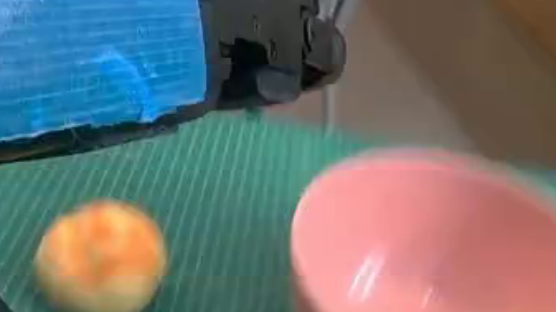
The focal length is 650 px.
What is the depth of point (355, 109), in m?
1.898
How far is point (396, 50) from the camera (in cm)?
220.6
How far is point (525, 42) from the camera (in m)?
2.405
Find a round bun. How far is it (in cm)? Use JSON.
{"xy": [101, 263], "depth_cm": 38.0}
